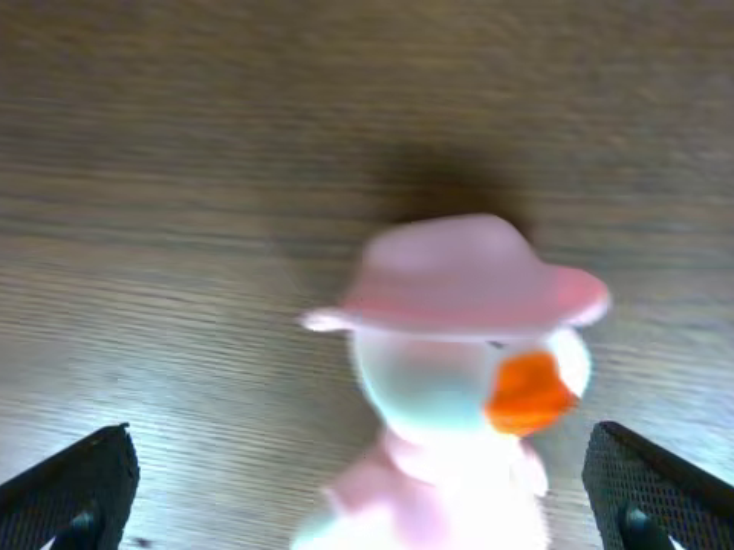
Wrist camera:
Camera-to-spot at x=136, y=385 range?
165 millimeters
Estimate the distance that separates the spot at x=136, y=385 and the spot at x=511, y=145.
140 millimeters
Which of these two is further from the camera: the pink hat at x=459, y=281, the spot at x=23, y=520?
The pink hat at x=459, y=281
